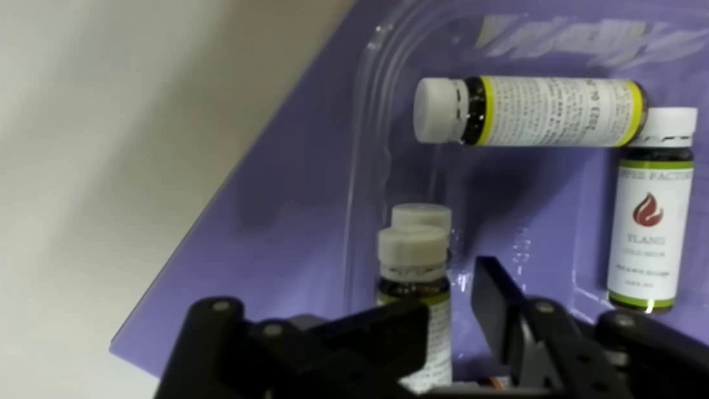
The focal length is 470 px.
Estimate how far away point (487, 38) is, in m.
0.176
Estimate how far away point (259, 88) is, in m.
0.170
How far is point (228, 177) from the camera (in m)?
0.176
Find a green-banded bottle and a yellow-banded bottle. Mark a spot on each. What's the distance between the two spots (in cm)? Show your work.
Green-banded bottle: at (648, 234), depth ≈ 18.4 cm
Yellow-banded bottle: at (556, 112), depth ≈ 16.4 cm
Difference in the image plane ≈ 6.1 cm
Depth difference = 18.4 − 16.4 = 2.0 cm
Total distance = √(difference in the image plane² + depth difference²) = √(6.1² + 2.0²) = 6.4 cm
